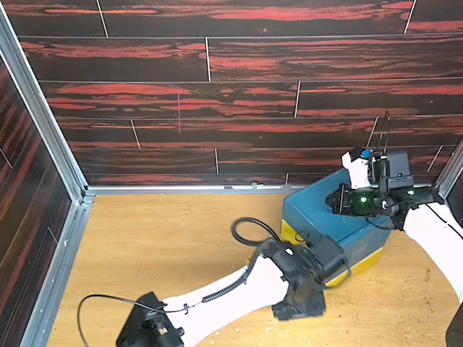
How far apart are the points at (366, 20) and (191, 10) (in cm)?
38.5
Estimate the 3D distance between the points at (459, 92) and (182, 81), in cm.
71.7
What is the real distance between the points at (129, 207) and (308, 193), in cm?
59.2
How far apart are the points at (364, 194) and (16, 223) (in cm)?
83.5
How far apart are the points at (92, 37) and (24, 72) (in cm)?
20.0
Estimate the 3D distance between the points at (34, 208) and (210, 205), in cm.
49.2
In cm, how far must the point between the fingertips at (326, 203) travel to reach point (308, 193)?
5.0
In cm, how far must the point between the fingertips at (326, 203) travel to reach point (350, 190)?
10.6
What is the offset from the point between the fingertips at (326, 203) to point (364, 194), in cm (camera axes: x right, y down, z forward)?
4.8, -1.0, -12.9
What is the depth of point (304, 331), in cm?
93.0
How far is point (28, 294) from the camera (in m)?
0.99
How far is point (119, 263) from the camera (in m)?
1.06
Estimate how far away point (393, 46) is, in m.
0.89
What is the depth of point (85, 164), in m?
1.20
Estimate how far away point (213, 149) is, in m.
1.15
